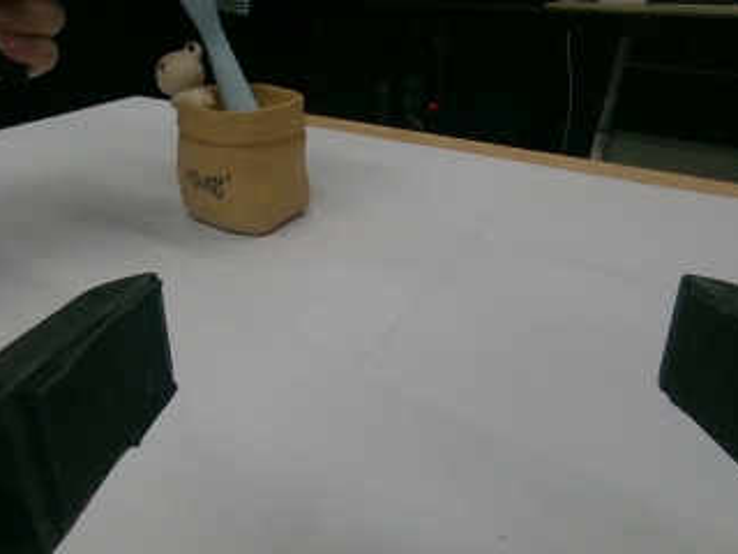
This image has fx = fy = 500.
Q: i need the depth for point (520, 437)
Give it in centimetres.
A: 18.2 cm
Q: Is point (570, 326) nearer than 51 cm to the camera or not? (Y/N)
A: Y
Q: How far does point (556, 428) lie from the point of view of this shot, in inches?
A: 7.3 in
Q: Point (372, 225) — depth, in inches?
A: 12.8 in
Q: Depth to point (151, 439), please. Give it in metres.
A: 0.181 m
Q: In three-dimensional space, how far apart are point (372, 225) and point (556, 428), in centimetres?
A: 18.0 cm
